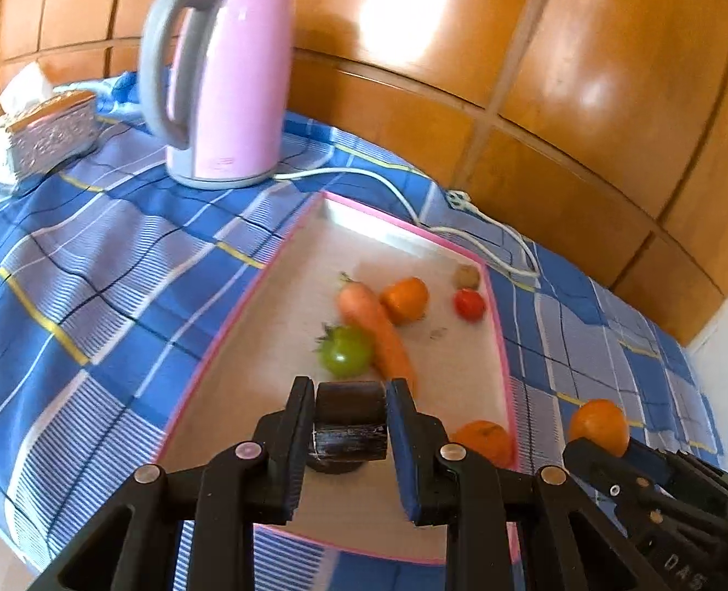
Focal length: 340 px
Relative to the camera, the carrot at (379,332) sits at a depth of 22.3 centimeters.
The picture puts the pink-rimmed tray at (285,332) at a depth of 22.3 centimeters.
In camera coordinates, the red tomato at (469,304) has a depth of 29.7 centimeters.
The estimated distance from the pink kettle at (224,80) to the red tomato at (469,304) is 31.7 centimeters.
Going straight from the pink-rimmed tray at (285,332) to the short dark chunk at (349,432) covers 12.3 centimeters.
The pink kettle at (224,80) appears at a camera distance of 25.6 centimeters.
